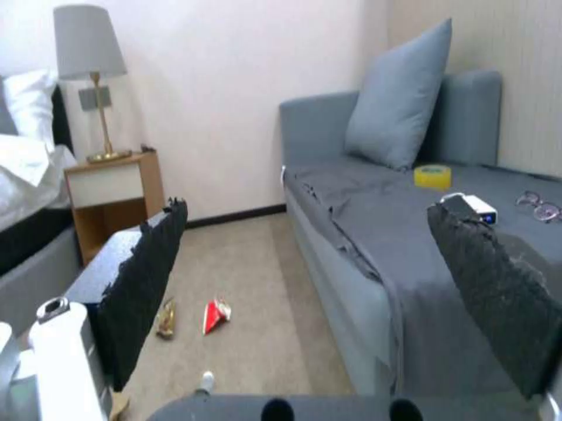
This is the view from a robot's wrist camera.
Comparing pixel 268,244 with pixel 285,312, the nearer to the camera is pixel 285,312.
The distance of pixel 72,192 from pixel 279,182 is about 1.22 m.
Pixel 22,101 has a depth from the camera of 1.54 m.
